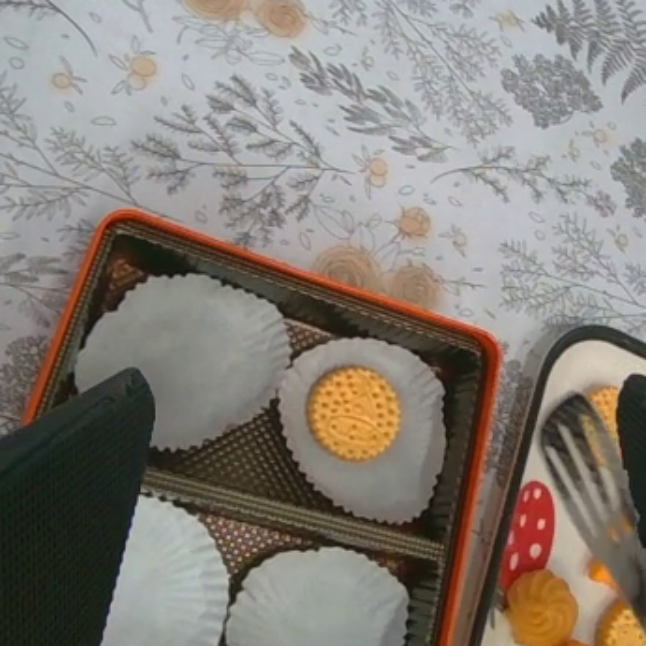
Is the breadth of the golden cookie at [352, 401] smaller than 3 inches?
yes
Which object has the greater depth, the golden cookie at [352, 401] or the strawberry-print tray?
the strawberry-print tray
